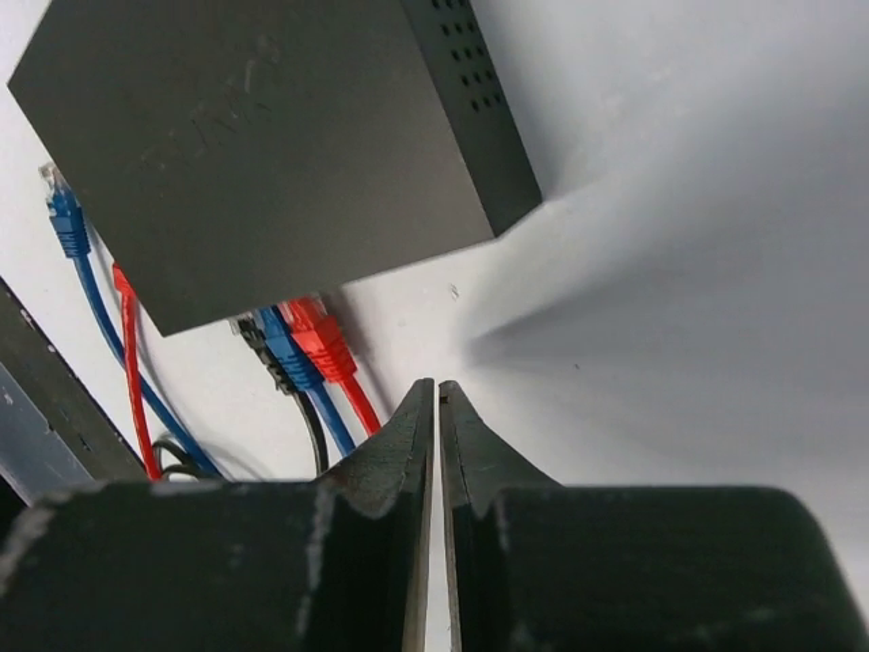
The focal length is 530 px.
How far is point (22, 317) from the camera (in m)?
0.364
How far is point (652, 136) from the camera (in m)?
0.108
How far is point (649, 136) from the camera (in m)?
0.108
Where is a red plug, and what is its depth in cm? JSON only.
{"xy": [315, 329], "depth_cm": 17.4}
